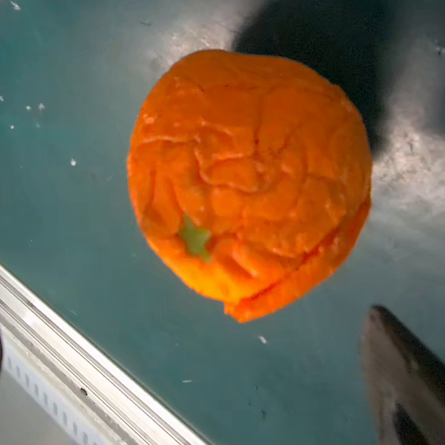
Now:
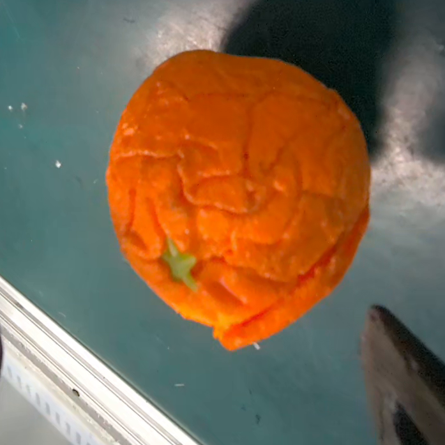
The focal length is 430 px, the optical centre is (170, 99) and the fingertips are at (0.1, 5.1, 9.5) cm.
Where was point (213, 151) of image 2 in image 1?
[227, 136]
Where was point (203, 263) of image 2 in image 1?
[217, 237]
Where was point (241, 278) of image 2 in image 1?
[252, 252]
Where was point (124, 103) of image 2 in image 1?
[142, 98]
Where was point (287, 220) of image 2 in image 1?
[294, 200]
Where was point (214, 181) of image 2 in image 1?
[228, 163]
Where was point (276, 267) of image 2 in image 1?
[283, 243]
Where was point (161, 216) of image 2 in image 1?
[179, 194]
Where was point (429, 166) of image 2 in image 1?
[428, 160]
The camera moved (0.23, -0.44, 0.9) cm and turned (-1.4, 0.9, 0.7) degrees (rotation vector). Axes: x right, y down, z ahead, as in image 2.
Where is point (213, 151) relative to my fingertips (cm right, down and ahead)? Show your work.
Same point in image 1: (227, 136)
Lens distortion: small
With the camera's turn undone = (227, 136) rotated by (1.4, -0.9, -0.7) degrees = (220, 125)
Parallax in y = 125 - 151 = -26 px
Pixels from centre = 125 - 99 = 26 px
Depth = (focal length * move down - pixels from centre * move ahead) / parallax = (430 * (-0.44) - 26 * 0.9) / (-26) = (-189.2 - 23.4) / (-26) = -212.6 / (-26) = 8.2 cm
Right of the camera = (x - centre x) * depth / focal length = (213 - 170) * 8.2 / 430 = 0.8 cm
Down from the camera = (y - centre y) * depth / focal length = (151 - 99) * 8.2 / 430 = 1.0 cm
Offset = (right, down, depth) - fingertips = (0.8, 1.0, 8.2) - (0.1, 5.1, 9.5) = (0.7, -4.1, -1.3) cm
Would the fingertips close on that exact spot? no
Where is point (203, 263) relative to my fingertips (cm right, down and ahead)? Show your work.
Same point in image 1: (217, 237)
Lens distortion: small
With the camera's turn undone = (217, 237) rotated by (1.4, -0.9, -0.7) degrees = (211, 225)
Parallax in y = 225 - 263 = -38 px
Pixels from centre = 225 - 99 = 126 px
Depth = (focal length * move down - pixels from centre * move ahead) / parallax = (430 * (-0.44) - 126 * 0.9) / (-38) = (-189.2 - 113.4) / (-38) = -302.6 / (-38) = 8.0 cm
Right of the camera ~ 0.6 cm
Down from the camera ~ 2.8 cm
Offset = (right, down, depth) - fingertips = (0.6, 2.8, 8.0) - (0.1, 5.1, 9.5) = (0.5, -2.3, -1.5) cm
Would the fingertips close on that exact spot? no
